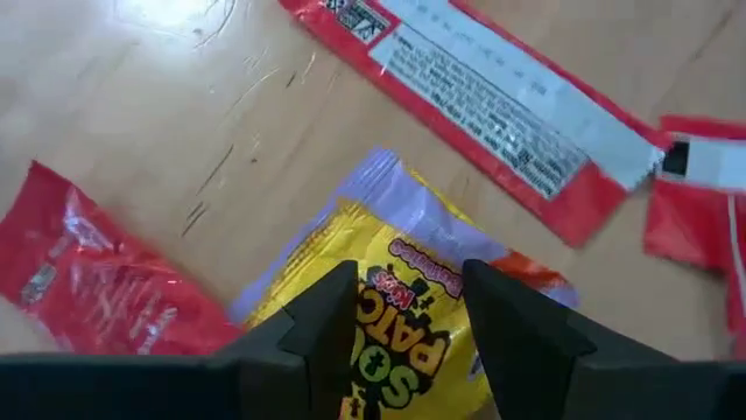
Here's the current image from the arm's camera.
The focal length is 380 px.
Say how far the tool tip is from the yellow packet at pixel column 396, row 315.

about 1.1 cm

